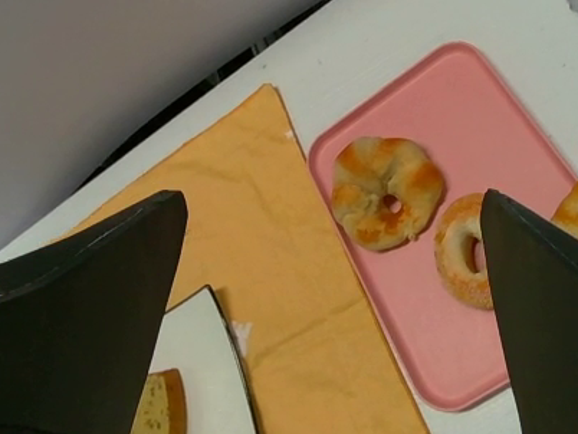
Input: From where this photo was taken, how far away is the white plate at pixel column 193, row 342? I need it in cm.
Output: Depth: 61.5 cm.
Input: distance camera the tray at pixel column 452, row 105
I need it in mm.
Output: 575 mm or so.
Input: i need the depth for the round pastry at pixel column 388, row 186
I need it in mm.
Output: Close to 548 mm.
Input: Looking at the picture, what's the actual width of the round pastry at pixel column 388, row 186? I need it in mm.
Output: Looks like 105 mm.
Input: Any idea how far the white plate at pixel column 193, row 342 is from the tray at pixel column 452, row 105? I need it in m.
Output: It comes to 0.380 m.
